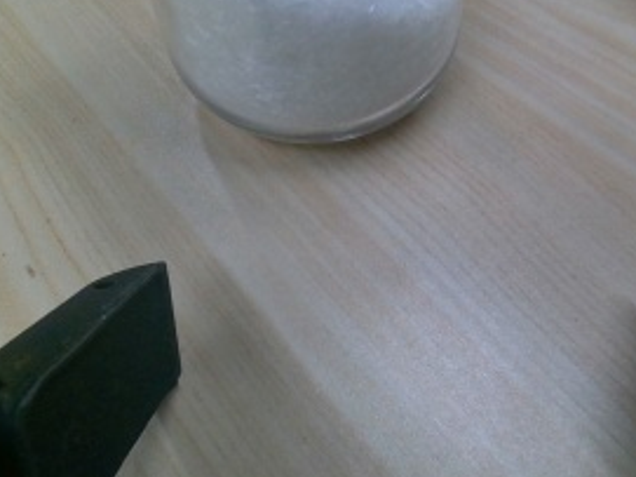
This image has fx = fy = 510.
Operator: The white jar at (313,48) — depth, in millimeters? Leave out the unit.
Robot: 129
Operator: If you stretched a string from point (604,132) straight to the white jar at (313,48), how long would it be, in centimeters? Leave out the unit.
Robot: 10.3
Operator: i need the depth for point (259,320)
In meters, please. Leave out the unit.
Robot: 0.143
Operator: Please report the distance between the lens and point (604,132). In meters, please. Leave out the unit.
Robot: 0.161
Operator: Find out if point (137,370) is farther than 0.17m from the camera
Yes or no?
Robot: no
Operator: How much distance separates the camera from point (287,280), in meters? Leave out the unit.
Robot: 0.148
